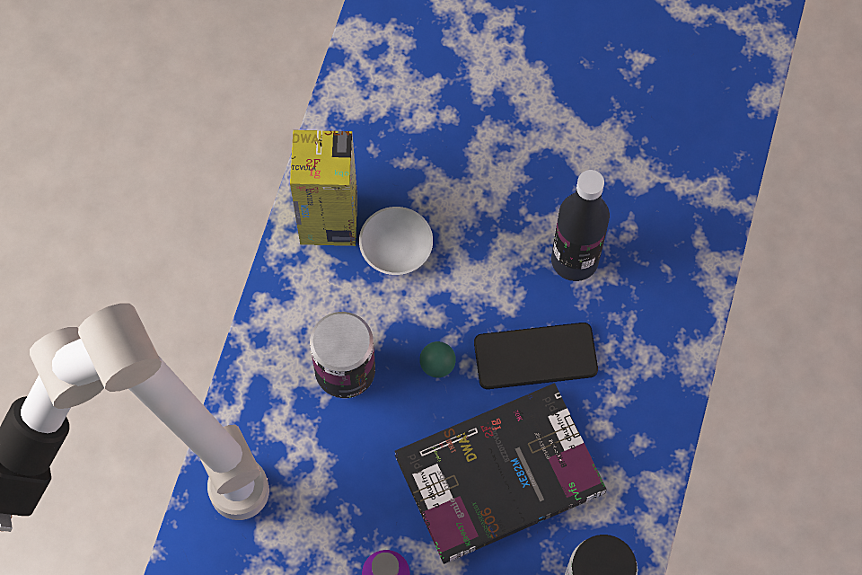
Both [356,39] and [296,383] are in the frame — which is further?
[356,39]

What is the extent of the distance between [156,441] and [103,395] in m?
0.127

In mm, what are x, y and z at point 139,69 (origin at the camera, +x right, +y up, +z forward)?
(-544, 406, 3361)

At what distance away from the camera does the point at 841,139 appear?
3314mm

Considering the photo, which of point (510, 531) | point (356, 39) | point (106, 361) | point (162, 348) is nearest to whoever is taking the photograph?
point (106, 361)

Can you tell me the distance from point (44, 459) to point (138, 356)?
0.253 metres

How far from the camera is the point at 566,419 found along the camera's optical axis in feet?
7.069

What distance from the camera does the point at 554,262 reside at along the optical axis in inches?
87.80

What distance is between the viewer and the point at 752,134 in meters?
2.314

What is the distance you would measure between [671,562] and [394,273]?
3.424ft

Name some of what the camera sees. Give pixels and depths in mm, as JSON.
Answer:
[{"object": "ball", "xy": [437, 359], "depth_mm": 2157}, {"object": "book", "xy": [499, 473], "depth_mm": 2130}]

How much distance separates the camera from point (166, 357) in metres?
3.156

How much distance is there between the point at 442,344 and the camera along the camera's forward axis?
2.169 metres

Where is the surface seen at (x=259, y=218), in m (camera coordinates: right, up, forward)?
(-0.309, 0.124, 3.252)

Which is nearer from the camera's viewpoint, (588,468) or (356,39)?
(588,468)

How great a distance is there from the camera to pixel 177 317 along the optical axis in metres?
3.183

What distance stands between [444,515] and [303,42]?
1.486 m

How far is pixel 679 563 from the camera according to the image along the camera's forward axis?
3.027m
